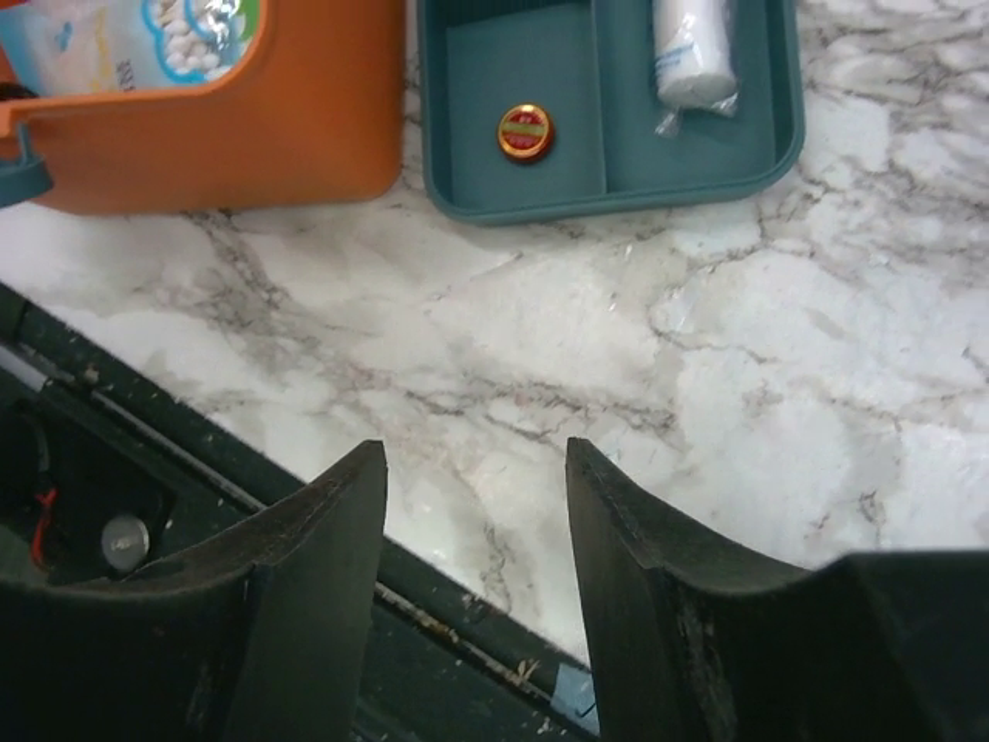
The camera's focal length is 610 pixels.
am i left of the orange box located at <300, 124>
no
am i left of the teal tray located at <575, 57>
yes
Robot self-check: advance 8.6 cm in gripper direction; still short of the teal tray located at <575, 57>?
yes
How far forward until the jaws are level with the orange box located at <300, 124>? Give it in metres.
Something like 0.130 m.
